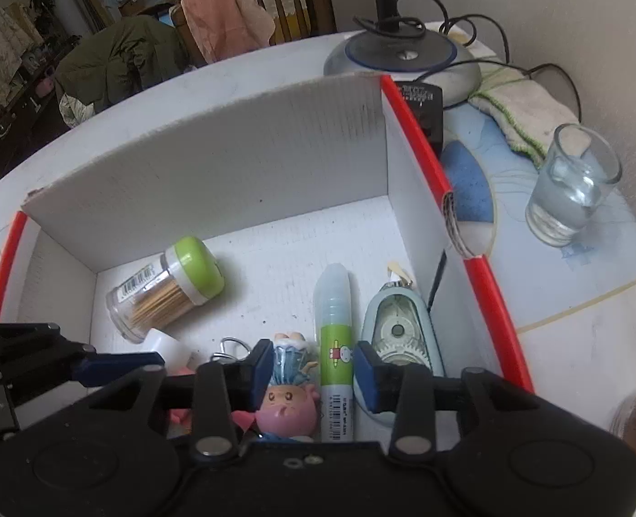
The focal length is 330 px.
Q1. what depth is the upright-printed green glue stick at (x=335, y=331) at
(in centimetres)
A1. 19.4

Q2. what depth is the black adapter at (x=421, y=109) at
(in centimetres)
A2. 25.1

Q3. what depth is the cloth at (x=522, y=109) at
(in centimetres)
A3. 26.7

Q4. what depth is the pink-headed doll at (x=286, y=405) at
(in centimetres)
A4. 16.6

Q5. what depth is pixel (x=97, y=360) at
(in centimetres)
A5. 14.0

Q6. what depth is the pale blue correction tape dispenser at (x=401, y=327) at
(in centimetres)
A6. 19.0

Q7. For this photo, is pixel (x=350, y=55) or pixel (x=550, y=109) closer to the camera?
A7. pixel (x=550, y=109)

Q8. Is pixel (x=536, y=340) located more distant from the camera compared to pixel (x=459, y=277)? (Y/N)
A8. Y

